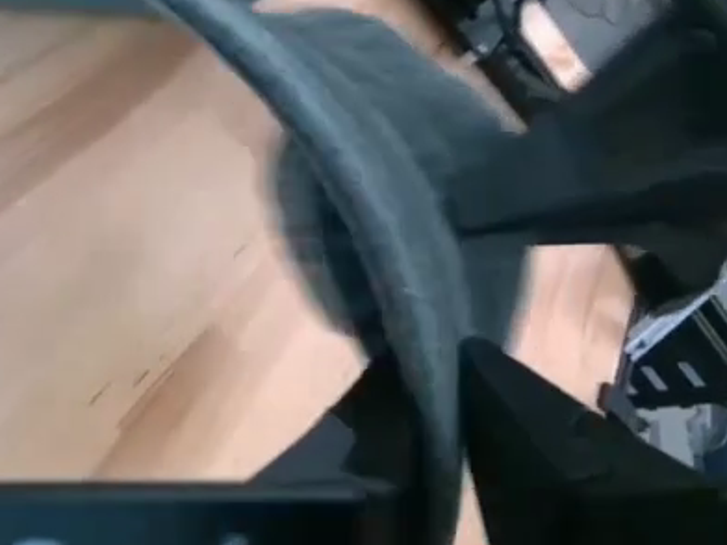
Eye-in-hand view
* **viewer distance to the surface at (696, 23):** 5 inches
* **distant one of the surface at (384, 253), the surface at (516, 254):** the surface at (516, 254)
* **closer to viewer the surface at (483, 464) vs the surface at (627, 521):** the surface at (627, 521)
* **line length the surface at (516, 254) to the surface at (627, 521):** 4 inches
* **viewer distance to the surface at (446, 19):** 21 inches
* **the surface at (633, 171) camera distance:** 5 inches
